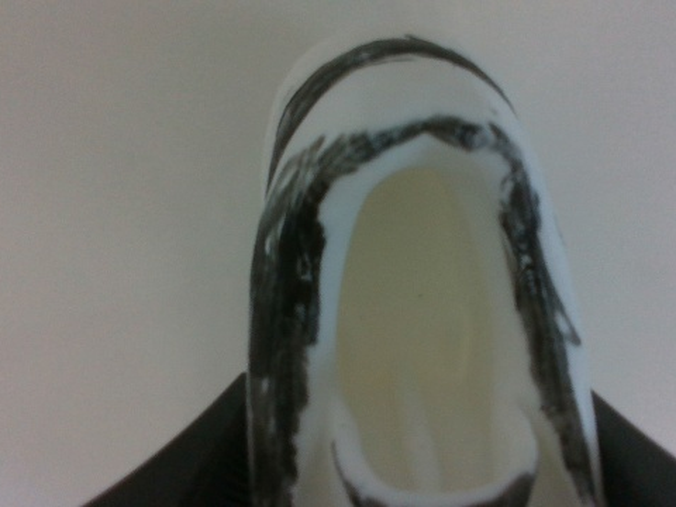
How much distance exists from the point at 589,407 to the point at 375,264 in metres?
0.05

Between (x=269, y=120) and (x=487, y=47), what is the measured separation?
0.177 ft

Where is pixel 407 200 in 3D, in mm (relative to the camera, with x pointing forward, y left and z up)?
(108, -12, 9)

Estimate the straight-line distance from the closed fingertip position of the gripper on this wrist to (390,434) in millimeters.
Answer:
28

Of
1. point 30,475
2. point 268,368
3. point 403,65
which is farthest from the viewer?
point 30,475

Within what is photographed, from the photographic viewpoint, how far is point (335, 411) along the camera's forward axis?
8.3cm

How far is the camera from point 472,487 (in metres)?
0.09

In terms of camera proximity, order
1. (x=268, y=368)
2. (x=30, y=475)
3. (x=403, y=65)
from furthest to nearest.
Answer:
1. (x=30, y=475)
2. (x=403, y=65)
3. (x=268, y=368)

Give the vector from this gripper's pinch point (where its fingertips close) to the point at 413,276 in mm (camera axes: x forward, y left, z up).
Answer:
(-2, -2, 28)

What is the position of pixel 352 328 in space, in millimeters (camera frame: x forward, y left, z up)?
(121, -3, -14)

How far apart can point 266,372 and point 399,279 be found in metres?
0.04

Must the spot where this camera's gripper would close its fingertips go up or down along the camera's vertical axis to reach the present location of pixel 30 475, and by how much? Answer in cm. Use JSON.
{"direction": "down", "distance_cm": 2.6}

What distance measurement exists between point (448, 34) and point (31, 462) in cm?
15.2

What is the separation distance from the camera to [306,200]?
0.281 feet

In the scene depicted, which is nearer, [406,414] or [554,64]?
[406,414]

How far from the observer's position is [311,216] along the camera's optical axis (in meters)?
0.09

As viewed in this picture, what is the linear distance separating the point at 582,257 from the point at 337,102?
94 millimetres

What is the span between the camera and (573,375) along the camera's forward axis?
162mm

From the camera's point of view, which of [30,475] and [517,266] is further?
[30,475]

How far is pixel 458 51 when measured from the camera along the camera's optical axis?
14.8 centimetres

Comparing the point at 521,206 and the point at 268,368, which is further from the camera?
the point at 521,206

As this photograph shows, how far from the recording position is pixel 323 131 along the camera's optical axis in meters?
0.09

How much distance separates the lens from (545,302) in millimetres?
157

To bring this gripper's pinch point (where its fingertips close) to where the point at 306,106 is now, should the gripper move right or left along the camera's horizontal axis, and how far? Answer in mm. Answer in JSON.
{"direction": "left", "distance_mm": 19}

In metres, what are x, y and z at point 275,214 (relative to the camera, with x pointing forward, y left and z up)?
(0.089, 0.009, 0.005)

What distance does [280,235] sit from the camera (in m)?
0.09
